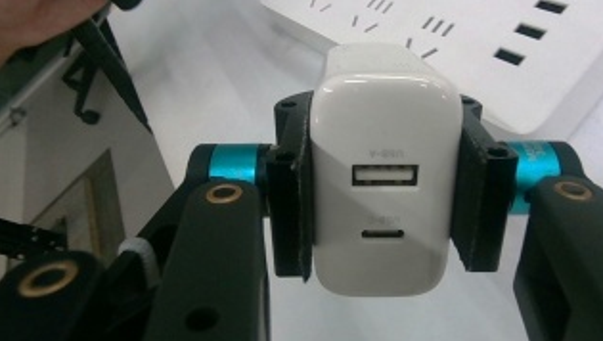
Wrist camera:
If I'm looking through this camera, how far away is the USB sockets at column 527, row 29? Around 162 mm.
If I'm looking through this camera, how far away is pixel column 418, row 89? Around 85 mm.
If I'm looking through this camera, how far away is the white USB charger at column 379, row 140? Around 91 mm.
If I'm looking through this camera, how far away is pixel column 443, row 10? Around 192 mm.
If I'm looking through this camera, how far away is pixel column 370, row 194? Around 96 mm.
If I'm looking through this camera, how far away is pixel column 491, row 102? Around 158 mm.
